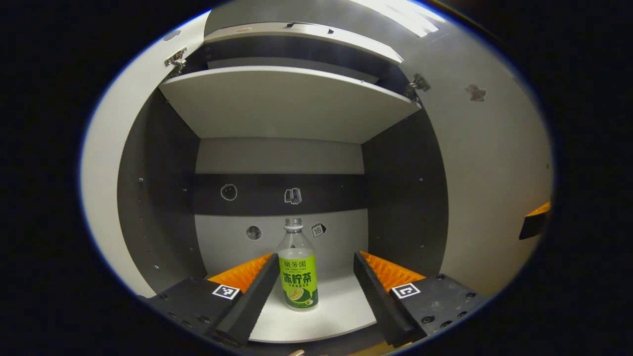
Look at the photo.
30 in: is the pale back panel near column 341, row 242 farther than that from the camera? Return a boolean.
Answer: false
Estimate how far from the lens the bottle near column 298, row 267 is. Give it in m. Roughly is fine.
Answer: Somewhere near 0.21 m.
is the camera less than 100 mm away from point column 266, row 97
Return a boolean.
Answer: false
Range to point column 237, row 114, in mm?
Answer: Estimated at 272 mm.
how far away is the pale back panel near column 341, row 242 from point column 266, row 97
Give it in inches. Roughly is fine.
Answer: About 17 in, straight-line.
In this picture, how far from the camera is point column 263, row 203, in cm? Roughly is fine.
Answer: It's 37 cm away.
